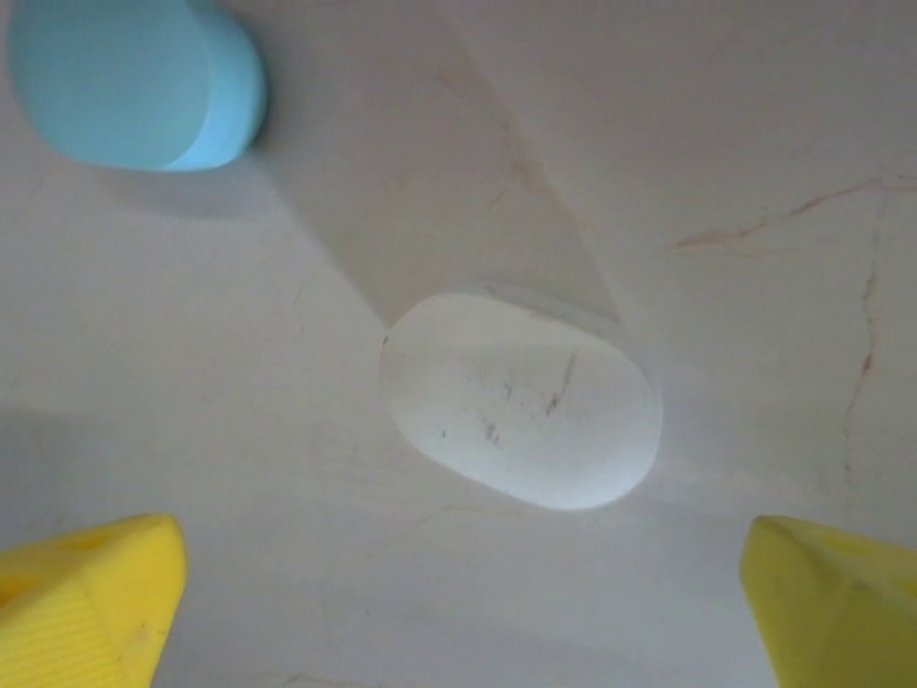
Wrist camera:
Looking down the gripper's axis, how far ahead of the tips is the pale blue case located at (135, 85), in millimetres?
63 millimetres
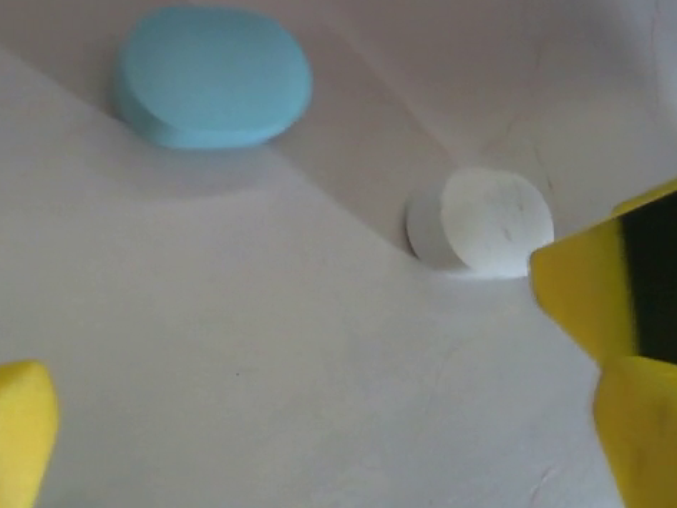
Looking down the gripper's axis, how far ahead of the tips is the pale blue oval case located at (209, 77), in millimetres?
89 millimetres
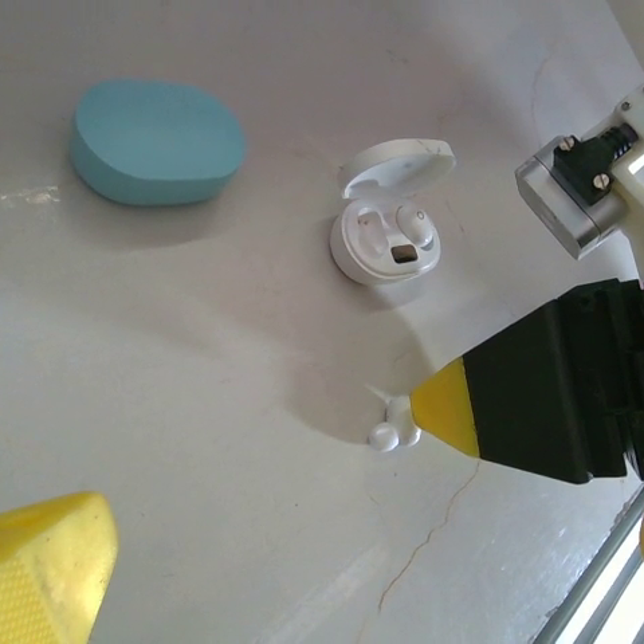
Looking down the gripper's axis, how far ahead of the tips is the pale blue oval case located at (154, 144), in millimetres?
118 millimetres
